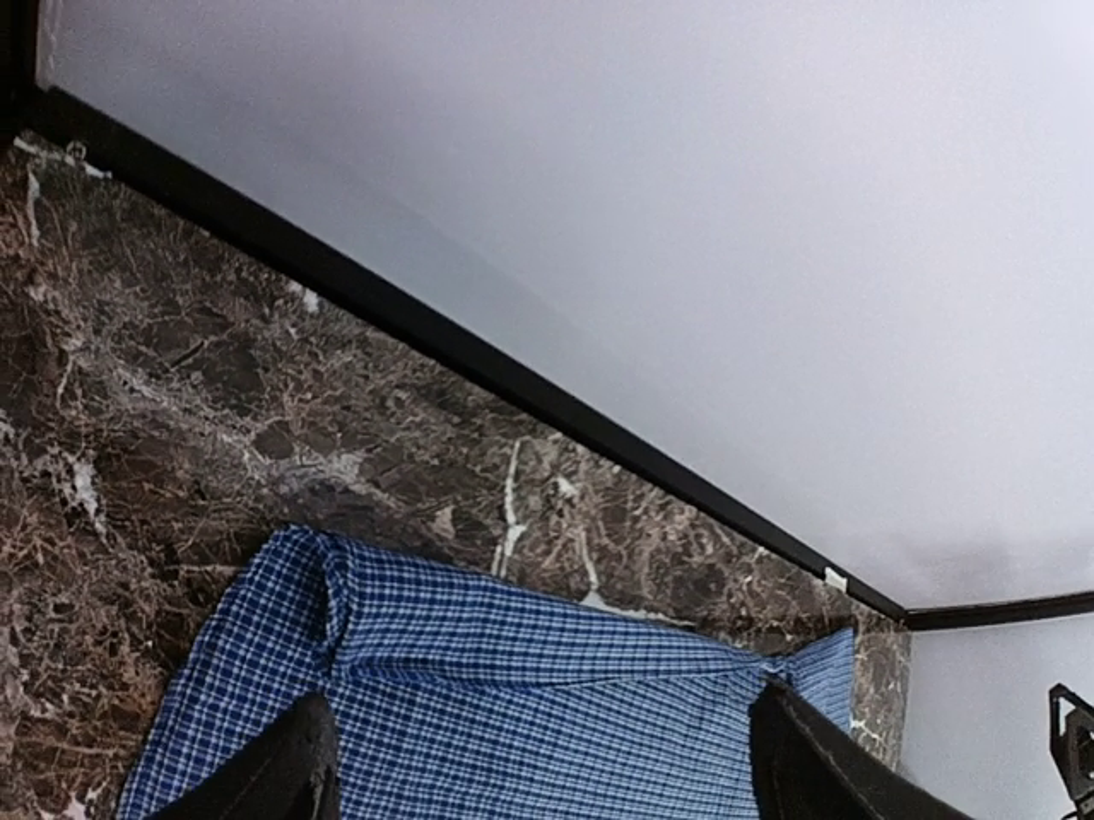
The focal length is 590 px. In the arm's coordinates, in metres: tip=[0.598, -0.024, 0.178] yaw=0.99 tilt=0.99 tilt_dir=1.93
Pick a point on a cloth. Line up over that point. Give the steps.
Cloth: at (488, 699)
Where the gripper would land: (284, 650)
Gap right in the image ≈ 0.099 m
Gap up in the image ≈ -0.025 m
Image right, in the arm's axes = (cos(yaw), sin(yaw)) = (cos(0.99), sin(0.99)) = (0.549, 0.836)
Image up, in the arm's axes = (-sin(yaw), cos(yaw)) = (-0.836, 0.549)
Move = gap right * image right + gap up * image up = 0.099 * (0.549, 0.836) + (-0.025) * (-0.836, 0.549) = (0.075, 0.069) m
Target = tip + move = (0.598, -0.024) + (0.075, 0.069) = (0.673, 0.045) m
Length of the move = sqrt(0.075^2 + 0.069^2) = 0.102 m
Lined up already (within 0.02 m)? 0.102 >= 0.02, so no
